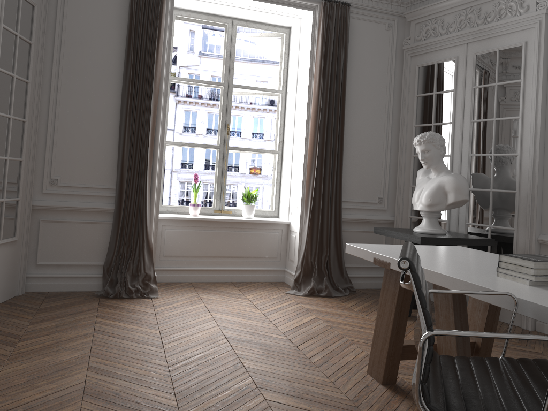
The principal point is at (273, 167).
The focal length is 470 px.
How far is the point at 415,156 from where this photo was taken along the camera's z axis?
17.0ft

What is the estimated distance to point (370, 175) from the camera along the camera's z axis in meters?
5.34

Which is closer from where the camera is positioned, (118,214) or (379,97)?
(118,214)

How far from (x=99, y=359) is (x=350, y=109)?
3.59 m

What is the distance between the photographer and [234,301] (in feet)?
14.3

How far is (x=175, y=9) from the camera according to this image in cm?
537

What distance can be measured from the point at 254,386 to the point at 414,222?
3.08 meters

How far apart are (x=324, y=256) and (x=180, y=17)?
10.4ft

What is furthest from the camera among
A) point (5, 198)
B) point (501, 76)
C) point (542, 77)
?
point (501, 76)

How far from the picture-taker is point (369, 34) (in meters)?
5.36

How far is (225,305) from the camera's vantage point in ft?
13.8

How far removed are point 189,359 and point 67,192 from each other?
223 cm

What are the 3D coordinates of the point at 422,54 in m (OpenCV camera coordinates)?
(1.63, -1.23, 5.20)

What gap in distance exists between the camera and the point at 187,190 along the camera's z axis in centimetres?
824

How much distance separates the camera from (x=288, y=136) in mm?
5567

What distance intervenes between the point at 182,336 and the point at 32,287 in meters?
1.80

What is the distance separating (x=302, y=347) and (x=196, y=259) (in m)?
2.12

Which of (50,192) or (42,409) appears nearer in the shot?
(42,409)

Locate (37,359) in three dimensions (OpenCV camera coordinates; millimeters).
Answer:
(-1374, 1118, 2744)

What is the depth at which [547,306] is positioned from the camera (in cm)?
162

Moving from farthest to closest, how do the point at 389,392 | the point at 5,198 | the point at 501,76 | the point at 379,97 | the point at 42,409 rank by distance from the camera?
the point at 379,97, the point at 501,76, the point at 5,198, the point at 389,392, the point at 42,409

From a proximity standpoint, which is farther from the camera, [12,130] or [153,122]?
[153,122]

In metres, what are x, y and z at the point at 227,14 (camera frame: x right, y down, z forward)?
(-0.54, -1.76, 5.48)
